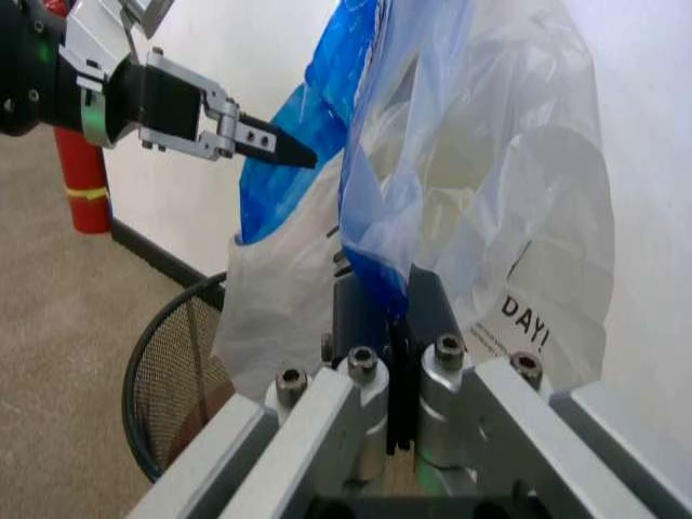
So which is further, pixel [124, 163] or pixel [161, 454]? Pixel [124, 163]
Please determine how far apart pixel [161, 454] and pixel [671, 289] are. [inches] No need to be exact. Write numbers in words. Twenty-two inches
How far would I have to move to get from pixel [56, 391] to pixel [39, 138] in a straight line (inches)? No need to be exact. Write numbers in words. Forty-eight inches
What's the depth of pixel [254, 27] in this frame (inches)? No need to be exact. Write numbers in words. Twenty-two inches
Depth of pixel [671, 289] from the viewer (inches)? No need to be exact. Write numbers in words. Fifteen inches
